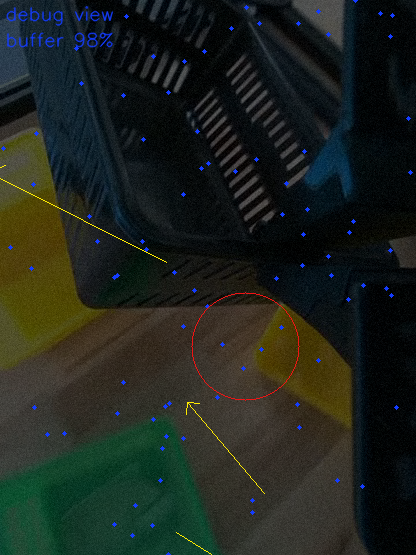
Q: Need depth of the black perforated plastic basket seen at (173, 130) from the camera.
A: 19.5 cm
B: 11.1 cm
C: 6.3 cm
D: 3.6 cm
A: A
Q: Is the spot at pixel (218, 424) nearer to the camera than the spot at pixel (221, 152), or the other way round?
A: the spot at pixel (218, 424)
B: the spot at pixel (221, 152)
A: B
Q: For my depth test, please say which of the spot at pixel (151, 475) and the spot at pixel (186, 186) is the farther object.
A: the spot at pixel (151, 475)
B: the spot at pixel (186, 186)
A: A
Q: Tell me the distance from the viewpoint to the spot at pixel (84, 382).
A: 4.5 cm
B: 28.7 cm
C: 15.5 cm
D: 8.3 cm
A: B
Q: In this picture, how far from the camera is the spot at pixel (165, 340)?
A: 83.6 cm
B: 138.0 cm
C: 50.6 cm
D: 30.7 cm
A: D
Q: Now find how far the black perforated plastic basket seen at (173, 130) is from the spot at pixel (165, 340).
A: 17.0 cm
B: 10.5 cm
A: A
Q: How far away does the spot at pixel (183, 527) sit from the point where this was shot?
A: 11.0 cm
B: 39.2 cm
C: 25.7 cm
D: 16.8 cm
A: C
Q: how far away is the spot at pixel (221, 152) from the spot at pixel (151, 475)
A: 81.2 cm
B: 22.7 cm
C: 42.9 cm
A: B
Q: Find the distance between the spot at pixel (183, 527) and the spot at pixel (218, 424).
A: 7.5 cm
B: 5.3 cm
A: A
